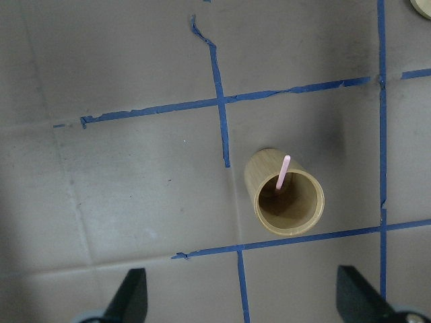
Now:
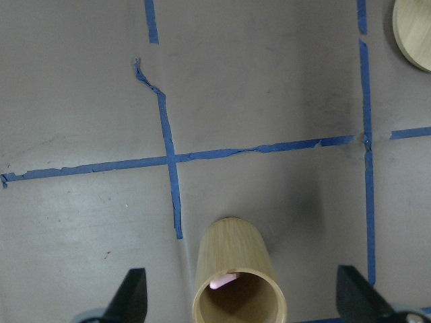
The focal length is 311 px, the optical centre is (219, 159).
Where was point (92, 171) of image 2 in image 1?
[156, 112]
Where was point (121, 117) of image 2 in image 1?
[179, 66]
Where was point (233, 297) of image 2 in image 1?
[275, 207]
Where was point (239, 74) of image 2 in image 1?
[277, 26]
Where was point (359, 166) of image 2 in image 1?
[375, 102]
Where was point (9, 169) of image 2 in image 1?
[87, 112]
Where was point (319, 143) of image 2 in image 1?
[342, 84]
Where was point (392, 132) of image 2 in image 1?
[403, 73]
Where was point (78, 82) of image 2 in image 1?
[143, 37]
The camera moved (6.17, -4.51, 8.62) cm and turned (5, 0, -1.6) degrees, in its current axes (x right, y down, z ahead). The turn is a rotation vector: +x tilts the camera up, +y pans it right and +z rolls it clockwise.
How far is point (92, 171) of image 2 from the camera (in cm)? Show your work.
Match in image 1: (156, 112)
Lens distortion: small
Corrected for the turn = (156, 112) rotated by (-5, 0, 1.6) degrees = (158, 138)
Parallax in x = 158 − 92 = 66 px
Pixels from centre = 158 − 219 = -61 px
Depth = (focal length × move right − pixels from centre × move ahead) / parallax = (311 × 6.17 − (-61) × 8.62) / 66 = (1918.87 − (-525.82)) / 66 = 2444.69 / 66 = 37.0 cm
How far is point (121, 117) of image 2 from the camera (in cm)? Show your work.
Match in image 1: (179, 66)
Lens distortion: small
Corrected for the turn = (179, 66) rotated by (-5, 0, 1.6) degrees = (182, 94)
Parallax in x = 182 − 121 = 61 px
Pixels from centre = 182 − 219 = -37 px
Depth = (focal length × move right − pixels from centre × move ahead) / parallax = (311 × 6.17 − (-37) × 8.62) / 61 = (1918.87 − (-318.94)) / 61 = 2237.81 / 61 = 36.7 cm
